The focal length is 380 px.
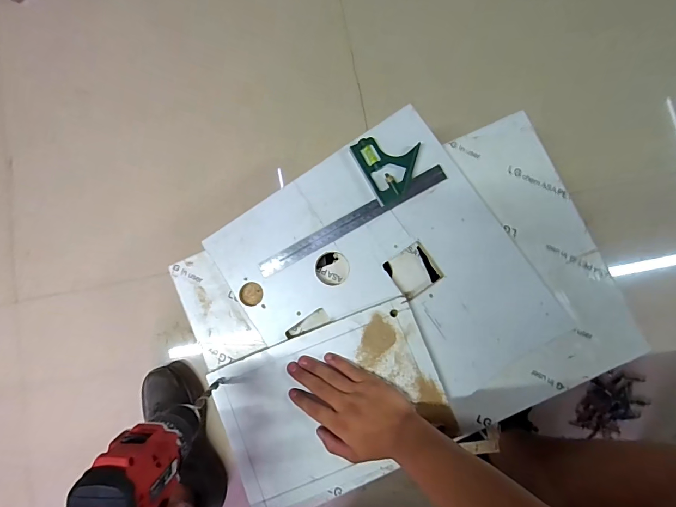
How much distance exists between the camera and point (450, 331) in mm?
548

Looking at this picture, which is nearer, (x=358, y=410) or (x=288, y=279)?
(x=358, y=410)

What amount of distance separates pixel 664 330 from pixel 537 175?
561mm

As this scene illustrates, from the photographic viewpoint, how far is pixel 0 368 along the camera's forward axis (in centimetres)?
76.1

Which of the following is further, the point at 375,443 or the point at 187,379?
the point at 187,379

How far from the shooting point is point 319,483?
0.521 metres

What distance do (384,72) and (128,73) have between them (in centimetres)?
57.4

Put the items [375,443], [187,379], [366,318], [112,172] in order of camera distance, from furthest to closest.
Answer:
[112,172]
[187,379]
[366,318]
[375,443]

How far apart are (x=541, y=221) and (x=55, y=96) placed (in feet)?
3.360

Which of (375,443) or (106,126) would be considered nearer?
(375,443)

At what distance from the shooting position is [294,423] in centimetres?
51.7

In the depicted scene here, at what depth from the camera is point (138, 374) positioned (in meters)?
0.748

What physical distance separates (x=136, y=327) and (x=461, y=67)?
33.39 inches

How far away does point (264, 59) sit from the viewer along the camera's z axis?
2.764ft

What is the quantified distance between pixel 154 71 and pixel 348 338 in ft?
2.446

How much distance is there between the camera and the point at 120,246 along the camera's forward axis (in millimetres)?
796

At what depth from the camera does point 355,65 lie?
818mm

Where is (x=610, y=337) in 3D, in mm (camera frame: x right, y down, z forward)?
(393, 121, 562)

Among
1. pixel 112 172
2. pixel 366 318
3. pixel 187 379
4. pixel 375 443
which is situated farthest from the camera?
pixel 112 172

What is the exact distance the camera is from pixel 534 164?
582 millimetres

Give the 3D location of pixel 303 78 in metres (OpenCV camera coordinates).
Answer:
(-0.077, -0.385, 0.827)

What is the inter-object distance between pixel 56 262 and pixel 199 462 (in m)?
0.502

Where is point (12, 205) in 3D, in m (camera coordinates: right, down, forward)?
(-0.693, -0.103, 0.791)
